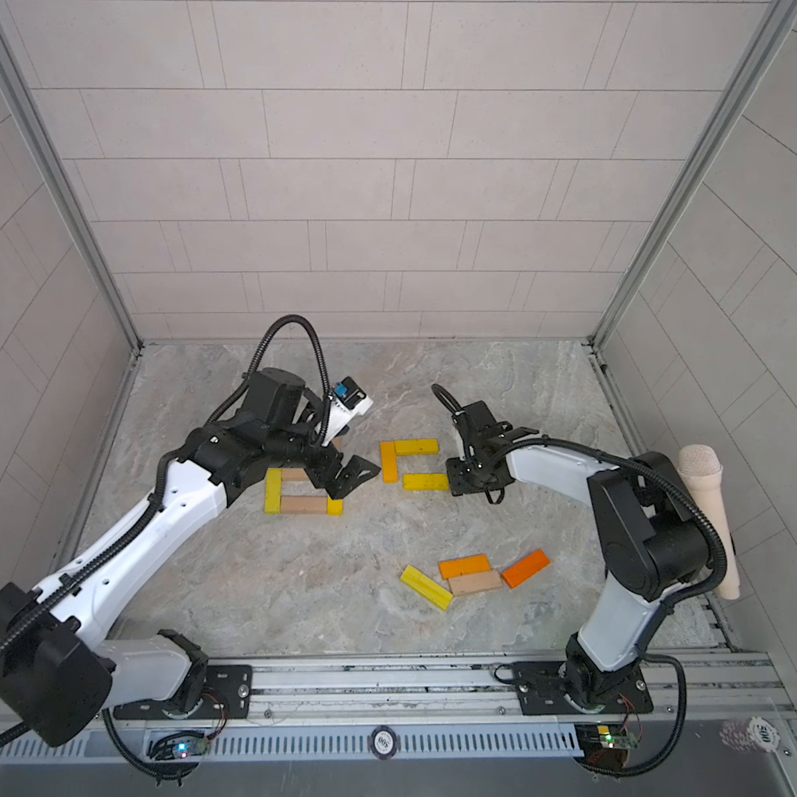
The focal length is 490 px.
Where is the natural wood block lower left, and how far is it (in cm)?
(291, 504), 94.3 cm
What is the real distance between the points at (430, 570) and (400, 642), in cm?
13.0
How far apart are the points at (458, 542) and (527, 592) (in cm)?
13.9
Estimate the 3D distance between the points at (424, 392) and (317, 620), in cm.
54.6
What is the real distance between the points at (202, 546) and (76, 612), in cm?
51.0
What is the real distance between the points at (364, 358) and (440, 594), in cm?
57.2
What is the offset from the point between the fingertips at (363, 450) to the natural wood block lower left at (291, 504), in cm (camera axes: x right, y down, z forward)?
-13.2, 13.3, 20.4
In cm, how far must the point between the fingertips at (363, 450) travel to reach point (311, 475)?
10.5
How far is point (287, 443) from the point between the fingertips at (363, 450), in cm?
15.6
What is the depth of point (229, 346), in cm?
121.9
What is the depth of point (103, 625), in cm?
42.8
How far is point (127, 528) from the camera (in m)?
0.459
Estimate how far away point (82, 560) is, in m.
0.436
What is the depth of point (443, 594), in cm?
82.1
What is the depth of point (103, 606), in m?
0.419
